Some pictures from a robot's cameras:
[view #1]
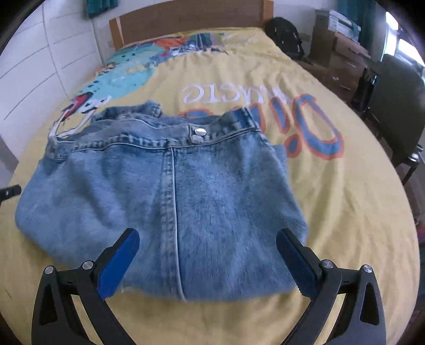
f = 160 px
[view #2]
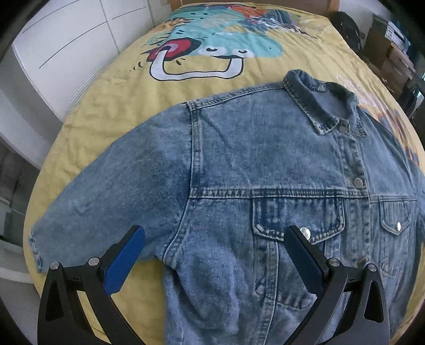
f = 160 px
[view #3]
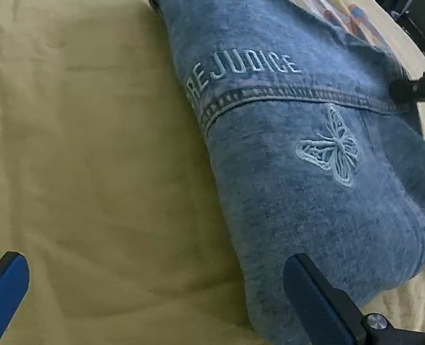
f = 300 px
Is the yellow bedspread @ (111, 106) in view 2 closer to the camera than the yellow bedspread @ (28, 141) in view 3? nope
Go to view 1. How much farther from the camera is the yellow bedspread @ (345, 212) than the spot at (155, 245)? 22 mm
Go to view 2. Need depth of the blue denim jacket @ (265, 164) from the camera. 195 mm
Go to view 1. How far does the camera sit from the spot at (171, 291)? 114 mm
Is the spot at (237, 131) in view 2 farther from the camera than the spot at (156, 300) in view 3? yep
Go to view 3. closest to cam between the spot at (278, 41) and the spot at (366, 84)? the spot at (278, 41)
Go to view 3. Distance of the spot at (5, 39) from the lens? 230 mm
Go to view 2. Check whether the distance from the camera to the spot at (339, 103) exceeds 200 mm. yep
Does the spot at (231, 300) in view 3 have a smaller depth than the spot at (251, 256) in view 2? nope
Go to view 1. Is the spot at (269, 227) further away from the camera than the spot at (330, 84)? nope
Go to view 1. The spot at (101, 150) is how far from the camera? 203 mm
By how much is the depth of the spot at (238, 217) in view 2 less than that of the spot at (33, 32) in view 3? 72 mm
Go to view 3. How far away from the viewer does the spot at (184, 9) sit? 220 mm
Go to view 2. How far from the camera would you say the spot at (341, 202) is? 167 mm
